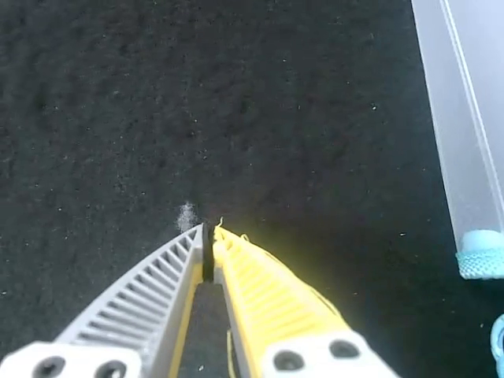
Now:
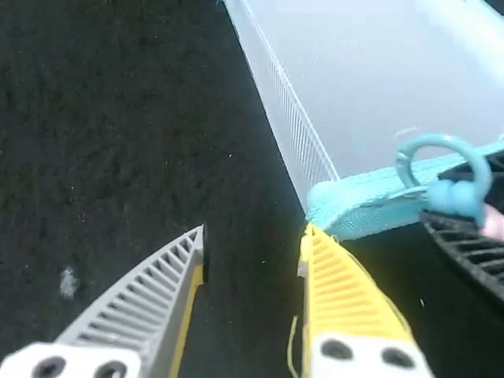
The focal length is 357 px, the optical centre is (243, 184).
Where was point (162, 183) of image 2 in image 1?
[293, 130]
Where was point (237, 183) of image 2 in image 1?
[381, 143]
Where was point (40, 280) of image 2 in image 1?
[158, 211]
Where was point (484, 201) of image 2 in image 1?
out of view
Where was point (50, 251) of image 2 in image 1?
[170, 184]
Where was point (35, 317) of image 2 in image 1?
[149, 247]
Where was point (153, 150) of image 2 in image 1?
[286, 93]
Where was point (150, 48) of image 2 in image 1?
out of view
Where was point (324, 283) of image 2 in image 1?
on the gripper
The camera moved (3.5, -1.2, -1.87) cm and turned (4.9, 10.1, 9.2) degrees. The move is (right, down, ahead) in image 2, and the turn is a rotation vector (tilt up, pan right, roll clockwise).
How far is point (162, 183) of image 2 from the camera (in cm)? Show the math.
In image 1: (293, 130)
Lens distortion: small
Corrected for the turn = (293, 130) rotated by (-4.9, -10.1, -9.2) degrees = (223, 159)
Disparity in x = 223 - 162 = 61 px
Pixels from centre = 223 - 243 = -20 px
Depth = (focal length · move right - pixels from centre · move ahead) / disparity = (357 · 3.5 - (-20) · (-1.87)) / 61 = (1249.5 - 37.4) / 61 = 1212.1 / 61 = 19.9 cm
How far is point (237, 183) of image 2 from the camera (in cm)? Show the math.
In image 1: (381, 143)
Lens distortion: small
Corrected for the turn = (381, 143) rotated by (-4.9, -10.1, -9.2) degrees = (307, 159)
Disparity in x = 307 - 237 = 70 px
Pixels from centre = 307 - 243 = 64 px
Depth = (focal length · move right - pixels from centre · move ahead) / disparity = (357 · 3.5 - 64 · (-1.87)) / 70 = (1249.5 - (-119.68)) / 70 = 1369.18 / 70 = 19.6 cm
